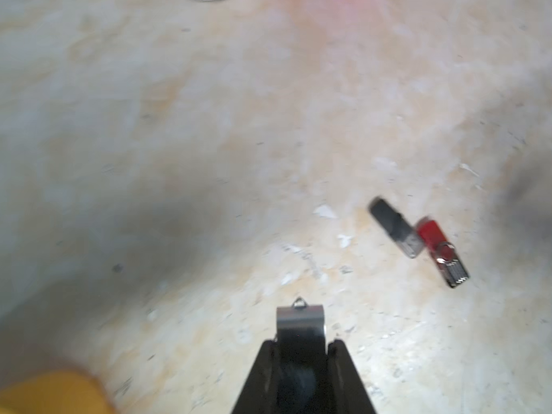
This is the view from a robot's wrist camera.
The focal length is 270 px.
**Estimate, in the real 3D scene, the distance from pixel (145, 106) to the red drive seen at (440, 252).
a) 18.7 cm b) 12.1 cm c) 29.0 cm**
c)

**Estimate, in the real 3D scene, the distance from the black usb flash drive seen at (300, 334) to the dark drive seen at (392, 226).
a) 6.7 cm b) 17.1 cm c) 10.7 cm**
b)

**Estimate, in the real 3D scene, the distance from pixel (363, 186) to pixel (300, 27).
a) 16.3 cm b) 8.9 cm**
a)

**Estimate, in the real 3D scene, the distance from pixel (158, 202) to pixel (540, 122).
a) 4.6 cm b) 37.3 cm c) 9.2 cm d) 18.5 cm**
b)

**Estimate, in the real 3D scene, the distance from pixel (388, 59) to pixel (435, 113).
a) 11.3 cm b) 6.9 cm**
b)

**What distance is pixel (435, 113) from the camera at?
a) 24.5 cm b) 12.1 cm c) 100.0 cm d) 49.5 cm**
a)

